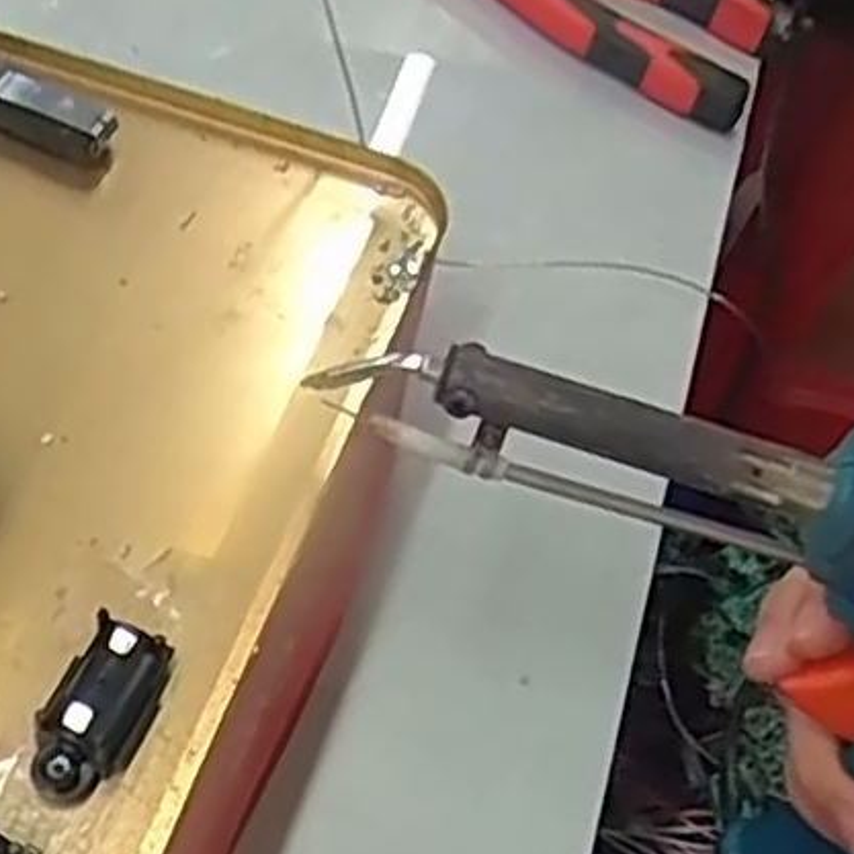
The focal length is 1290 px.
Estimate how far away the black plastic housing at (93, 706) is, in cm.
24.5
